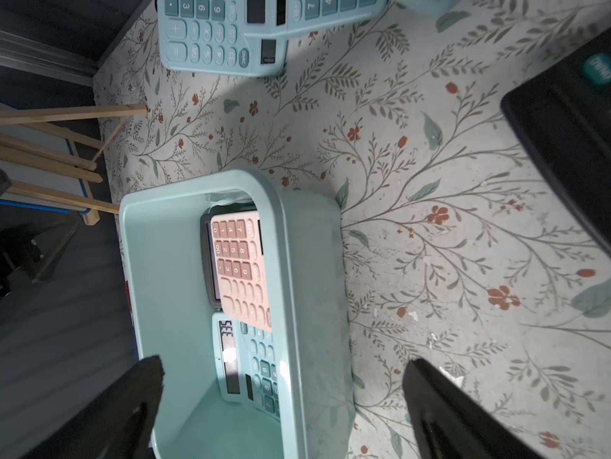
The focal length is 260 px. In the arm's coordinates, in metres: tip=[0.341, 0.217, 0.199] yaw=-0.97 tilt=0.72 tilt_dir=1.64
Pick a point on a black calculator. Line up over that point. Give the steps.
Black calculator: at (585, 113)
Going straight down, the gripper lands at: (407, 261)
Offset right in the picture ≈ 0.096 m
Offset up in the picture ≈ 0.104 m
Picture right, in the arm's axes = (cos(yaw), sin(yaw)) = (cos(-0.97), sin(-0.97)) = (0.565, -0.825)
Picture up, in the arm's axes = (-sin(yaw), cos(yaw)) = (0.825, 0.565)
Move = offset right × picture right + offset up × picture up = 0.096 × (0.565, -0.825) + 0.104 × (0.825, 0.565) = (0.140, -0.020) m
Target = tip + move = (0.341, 0.217) + (0.140, -0.020) = (0.481, 0.197) m
Distance to move = √(0.140² + (-0.020)²) = 0.141 m
Lined up already (within 0.02 m)? 0.141 ≥ 0.02, so no
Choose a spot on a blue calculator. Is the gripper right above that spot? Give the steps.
Blue calculator: at (241, 343)
Going straight down, the gripper lands at: (407, 261)
Offset right in the picture ≈ -0.181 m
Offset up in the picture ≈ -0.119 m
Picture right, in the arm's axes = (cos(yaw), sin(yaw)) = (cos(-0.97), sin(-0.97)) = (0.565, -0.825)
Picture up, in the arm's axes = (-sin(yaw), cos(yaw)) = (0.825, 0.565)
Move = offset right × picture right + offset up × picture up = -0.181 × (0.565, -0.825) + (-0.119) × (0.825, 0.565) = (-0.200, 0.082) m
Target = tip + move = (0.341, 0.217) + (-0.200, 0.082) = (0.141, 0.299) m
Distance to move = √((-0.200)² + 0.082²) = 0.216 m
Lined up (within 0.02 m)? 0.216 ≥ 0.02, so no
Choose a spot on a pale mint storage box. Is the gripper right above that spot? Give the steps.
Pale mint storage box: at (203, 427)
Going straight down, the gripper lands at: (407, 261)
Offset right in the picture ≈ -0.200 m
Offset up in the picture ≈ -0.207 m
Picture right, in the arm's axes = (cos(yaw), sin(yaw)) = (cos(-0.97), sin(-0.97)) = (0.565, -0.825)
Picture up, in the arm's axes = (-sin(yaw), cos(yaw)) = (0.825, 0.565)
Move = offset right × picture right + offset up × picture up = -0.200 × (0.565, -0.825) + (-0.207) × (0.825, 0.565) = (-0.284, 0.048) m
Target = tip + move = (0.341, 0.217) + (-0.284, 0.048) = (0.057, 0.265) m
Distance to move = √((-0.284)² + 0.048²) = 0.288 m
Lined up (within 0.02 m)? 0.288 ≥ 0.02, so no
